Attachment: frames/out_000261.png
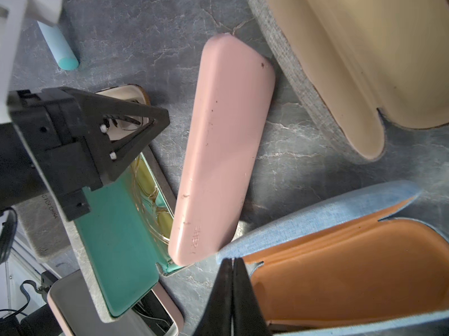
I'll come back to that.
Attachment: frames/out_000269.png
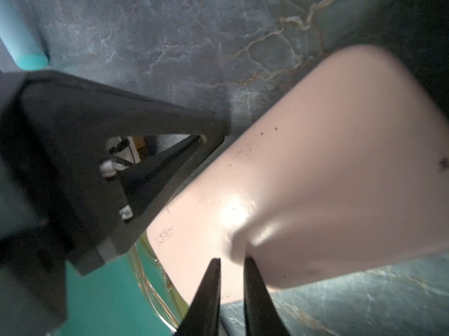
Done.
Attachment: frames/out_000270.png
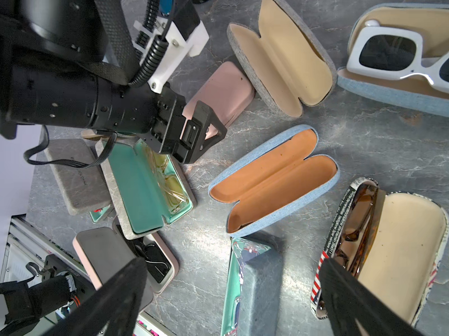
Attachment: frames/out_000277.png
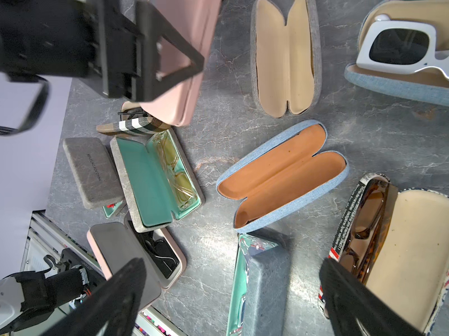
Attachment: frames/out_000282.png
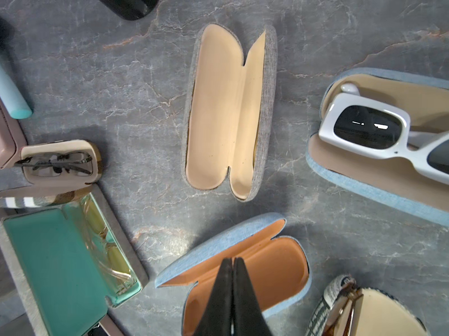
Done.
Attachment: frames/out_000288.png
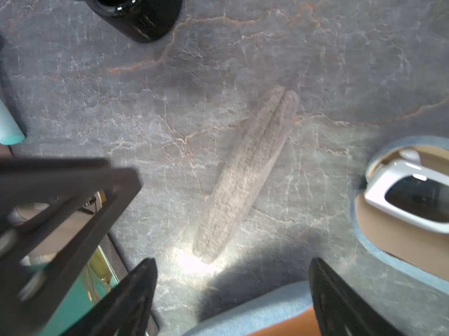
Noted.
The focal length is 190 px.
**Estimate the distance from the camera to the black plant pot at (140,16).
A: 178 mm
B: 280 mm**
A: 178 mm

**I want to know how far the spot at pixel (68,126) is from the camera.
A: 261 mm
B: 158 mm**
A: 261 mm

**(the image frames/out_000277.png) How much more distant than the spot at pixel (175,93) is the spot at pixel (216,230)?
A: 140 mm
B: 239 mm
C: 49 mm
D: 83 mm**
A: 140 mm

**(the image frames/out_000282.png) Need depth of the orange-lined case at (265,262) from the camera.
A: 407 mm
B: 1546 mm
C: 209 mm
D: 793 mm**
C: 209 mm

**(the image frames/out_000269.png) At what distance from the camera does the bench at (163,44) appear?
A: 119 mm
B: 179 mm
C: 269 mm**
A: 119 mm

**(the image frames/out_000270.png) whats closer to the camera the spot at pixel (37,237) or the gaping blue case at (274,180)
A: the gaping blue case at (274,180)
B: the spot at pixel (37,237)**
A: the gaping blue case at (274,180)

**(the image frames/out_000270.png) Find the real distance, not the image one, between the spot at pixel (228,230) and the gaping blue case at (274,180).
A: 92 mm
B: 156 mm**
A: 92 mm

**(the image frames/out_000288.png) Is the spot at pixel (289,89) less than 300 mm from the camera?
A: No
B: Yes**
B: Yes

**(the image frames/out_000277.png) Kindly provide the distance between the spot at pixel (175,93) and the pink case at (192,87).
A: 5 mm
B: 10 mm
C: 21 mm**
C: 21 mm

